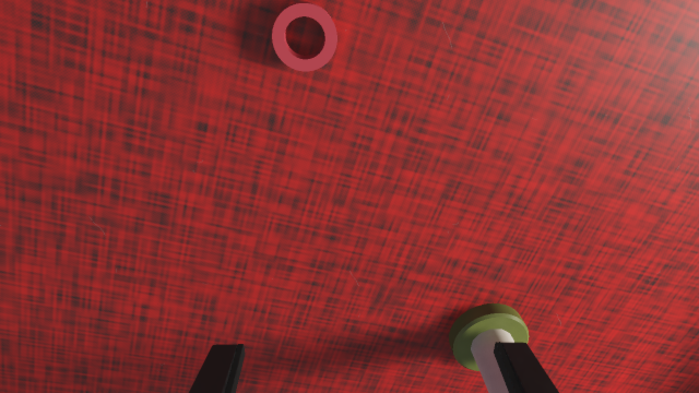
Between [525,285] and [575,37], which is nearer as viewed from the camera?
[575,37]

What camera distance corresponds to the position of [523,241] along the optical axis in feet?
1.58

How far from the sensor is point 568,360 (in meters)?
0.57

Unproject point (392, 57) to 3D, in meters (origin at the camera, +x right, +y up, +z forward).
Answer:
(0.037, 0.119, 0.383)

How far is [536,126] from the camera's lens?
42.3 cm

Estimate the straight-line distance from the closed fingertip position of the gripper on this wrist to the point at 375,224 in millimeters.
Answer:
332

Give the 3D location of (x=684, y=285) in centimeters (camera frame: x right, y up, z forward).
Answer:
(39.6, -10.5, 53.0)

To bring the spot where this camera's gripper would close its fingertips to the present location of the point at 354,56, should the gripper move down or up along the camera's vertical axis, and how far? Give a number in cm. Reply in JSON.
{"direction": "up", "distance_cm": 16.0}

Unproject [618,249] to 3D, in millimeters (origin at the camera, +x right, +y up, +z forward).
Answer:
(298, -59, 497)

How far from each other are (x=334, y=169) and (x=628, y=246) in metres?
0.34

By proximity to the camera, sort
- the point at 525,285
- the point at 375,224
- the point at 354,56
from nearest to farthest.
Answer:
the point at 354,56, the point at 375,224, the point at 525,285

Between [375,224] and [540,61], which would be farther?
[375,224]

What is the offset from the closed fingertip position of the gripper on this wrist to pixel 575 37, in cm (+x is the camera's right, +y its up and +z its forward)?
(19.0, 17.9, 26.5)

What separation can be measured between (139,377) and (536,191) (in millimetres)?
487

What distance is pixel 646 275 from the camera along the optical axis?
51.8 cm

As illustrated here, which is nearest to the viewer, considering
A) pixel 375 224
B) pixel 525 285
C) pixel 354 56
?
pixel 354 56

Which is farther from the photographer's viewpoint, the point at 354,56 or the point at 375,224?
the point at 375,224

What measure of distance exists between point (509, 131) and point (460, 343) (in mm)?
247

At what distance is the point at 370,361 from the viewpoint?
21.30 inches

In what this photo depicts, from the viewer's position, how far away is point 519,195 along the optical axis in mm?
455

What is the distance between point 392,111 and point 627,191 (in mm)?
266

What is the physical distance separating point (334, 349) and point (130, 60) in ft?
1.21

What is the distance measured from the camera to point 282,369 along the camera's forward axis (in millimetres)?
534

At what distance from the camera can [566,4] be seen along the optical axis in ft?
1.23

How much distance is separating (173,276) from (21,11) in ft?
0.86

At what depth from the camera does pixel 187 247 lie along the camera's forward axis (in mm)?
448
